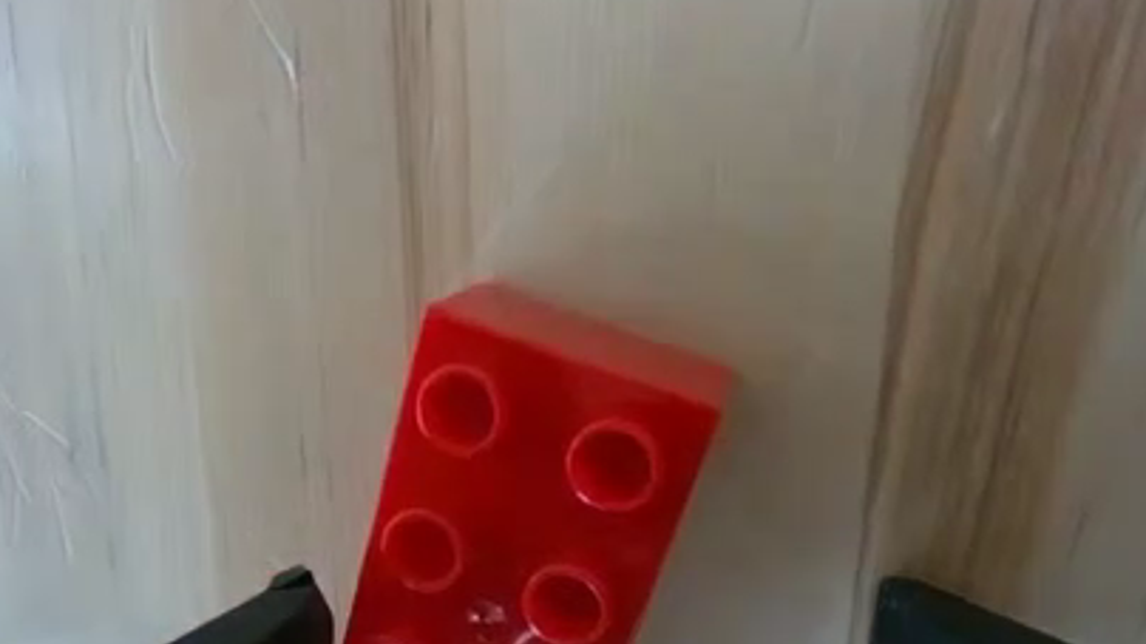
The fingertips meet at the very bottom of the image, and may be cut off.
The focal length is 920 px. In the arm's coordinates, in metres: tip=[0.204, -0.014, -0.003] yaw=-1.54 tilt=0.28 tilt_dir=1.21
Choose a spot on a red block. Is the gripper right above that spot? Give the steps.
Red block: at (557, 421)
Going straight down, the gripper lands at: (609, 614)
Error right in the picture ≈ -0.003 m
Error up in the picture ≈ 0.026 m
Picture right, in the arm's axes = (cos(yaw), sin(yaw)) = (cos(-1.54), sin(-1.54)) = (0.031, -1.000)
Picture up, in the arm's axes = (-sin(yaw), cos(yaw)) = (1.000, 0.031)
Move = error right * picture right + error up * picture up = -0.003 * (0.031, -1.000) + 0.026 * (1.000, 0.031) = (0.026, 0.004) m
Target = tip + move = (0.204, -0.014) + (0.026, 0.004) = (0.230, -0.010) m
Length of the move = sqrt(0.026^2 + 0.004^2) = 0.026 m
Lined up (within 0.02 m)? 0.026 >= 0.02, so no
